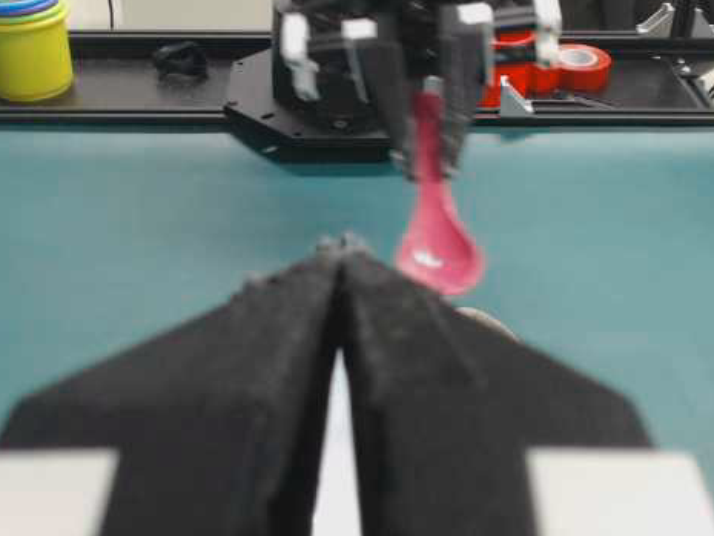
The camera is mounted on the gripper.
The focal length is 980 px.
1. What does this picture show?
It shows a close-up of a gripper over a teal tabletop, facing another robotic gripper that is holding a pink spoon.
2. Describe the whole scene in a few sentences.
A dark gripper fills the foreground above a teal work surface, with its two jaws nearly closed. Beyond it, another robotic gripper holds a pink spoon with the bowl pointing down. Along the back edge are black metal rails, a stack of colourful cups on the left and red rolls of tape on the right.
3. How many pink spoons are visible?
Just one.
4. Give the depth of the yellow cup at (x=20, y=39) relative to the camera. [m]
Roughly 0.764 meters.
